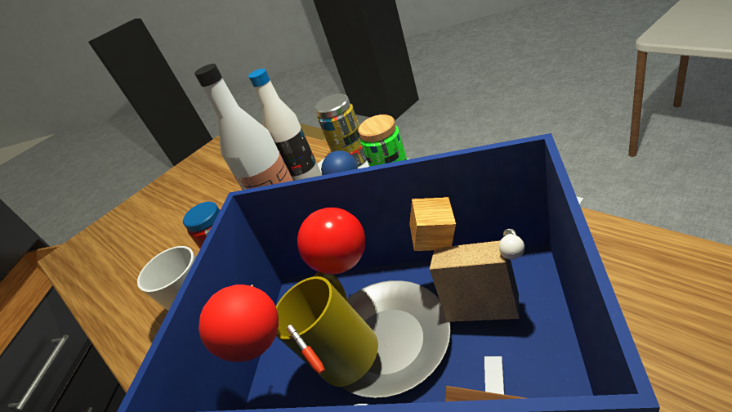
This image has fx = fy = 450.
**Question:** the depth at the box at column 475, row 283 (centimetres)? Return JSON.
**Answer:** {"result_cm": 47.7}

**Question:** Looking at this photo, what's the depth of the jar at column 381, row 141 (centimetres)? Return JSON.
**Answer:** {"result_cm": 71.0}

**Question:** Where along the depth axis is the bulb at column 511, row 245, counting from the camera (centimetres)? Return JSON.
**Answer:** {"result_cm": 44.2}

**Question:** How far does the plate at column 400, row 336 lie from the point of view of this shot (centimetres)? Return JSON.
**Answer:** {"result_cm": 54.1}

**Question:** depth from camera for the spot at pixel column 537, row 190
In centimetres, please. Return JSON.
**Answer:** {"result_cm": 52.8}

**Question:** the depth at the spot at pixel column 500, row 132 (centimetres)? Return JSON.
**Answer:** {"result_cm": 211.4}

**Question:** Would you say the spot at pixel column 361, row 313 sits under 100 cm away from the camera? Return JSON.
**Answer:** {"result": true}

